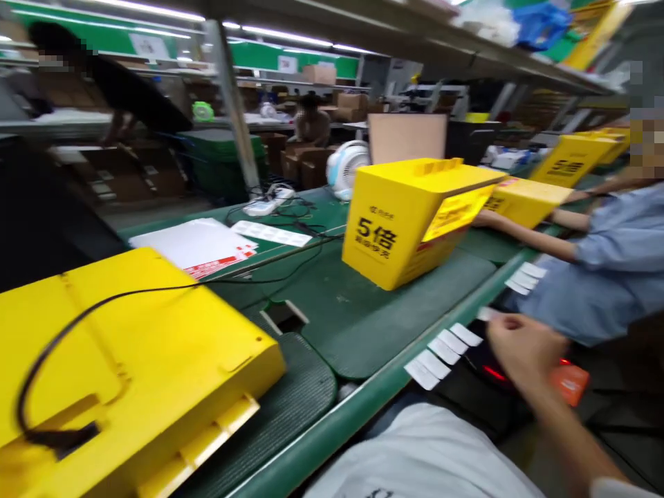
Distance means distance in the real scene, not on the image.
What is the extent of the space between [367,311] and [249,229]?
48.0 cm

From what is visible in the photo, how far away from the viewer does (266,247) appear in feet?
2.107

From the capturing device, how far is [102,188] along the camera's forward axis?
2180 mm

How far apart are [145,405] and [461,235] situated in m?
0.626

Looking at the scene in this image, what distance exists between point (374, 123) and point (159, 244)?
88.6 centimetres

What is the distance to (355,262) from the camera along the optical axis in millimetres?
574

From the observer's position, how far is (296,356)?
0.384 meters

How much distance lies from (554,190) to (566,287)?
41.8 centimetres

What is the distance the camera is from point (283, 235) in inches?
26.62

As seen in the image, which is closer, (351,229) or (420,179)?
(420,179)

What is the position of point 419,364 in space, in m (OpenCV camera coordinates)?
(0.146, 0.256, 0.380)

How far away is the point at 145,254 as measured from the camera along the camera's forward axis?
353 millimetres

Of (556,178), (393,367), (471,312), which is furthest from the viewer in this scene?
(556,178)

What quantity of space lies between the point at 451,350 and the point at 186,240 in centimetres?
75.9

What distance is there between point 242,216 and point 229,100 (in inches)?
18.06

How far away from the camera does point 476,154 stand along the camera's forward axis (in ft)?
3.964

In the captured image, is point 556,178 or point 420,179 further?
point 556,178

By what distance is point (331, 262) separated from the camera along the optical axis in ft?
1.999

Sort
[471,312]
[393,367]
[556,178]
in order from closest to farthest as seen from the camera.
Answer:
[393,367]
[471,312]
[556,178]

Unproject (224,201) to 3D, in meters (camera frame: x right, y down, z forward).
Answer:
(-0.876, -0.515, 1.773)

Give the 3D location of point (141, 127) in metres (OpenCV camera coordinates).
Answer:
(-1.715, -1.452, 1.913)

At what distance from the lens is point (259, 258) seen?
1.947ft
